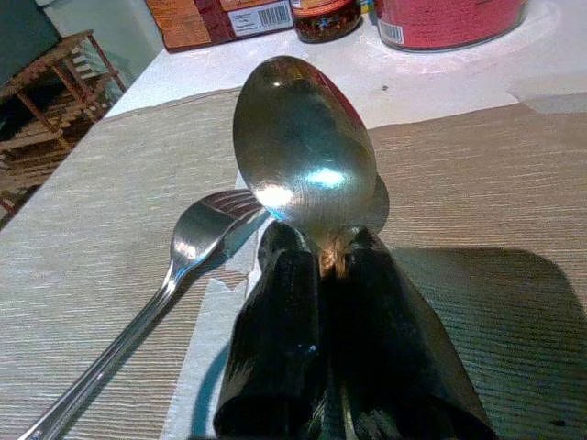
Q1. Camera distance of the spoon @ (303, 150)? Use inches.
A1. 4.1 inches.

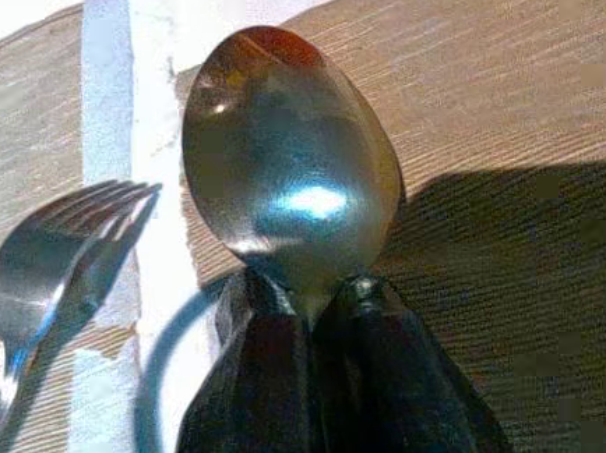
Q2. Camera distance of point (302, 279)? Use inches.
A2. 4.0 inches.

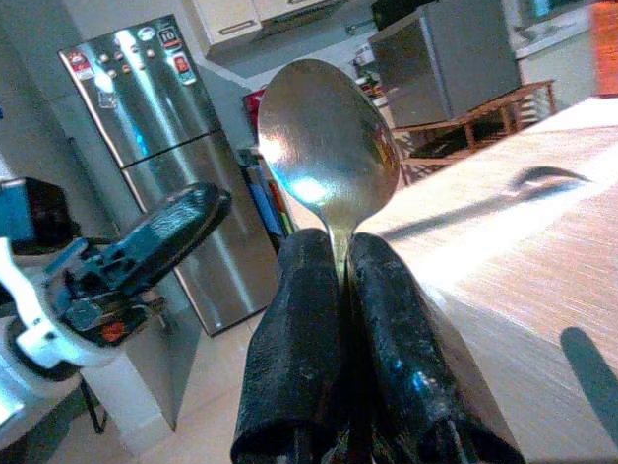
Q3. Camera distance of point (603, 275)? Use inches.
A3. 7.7 inches.

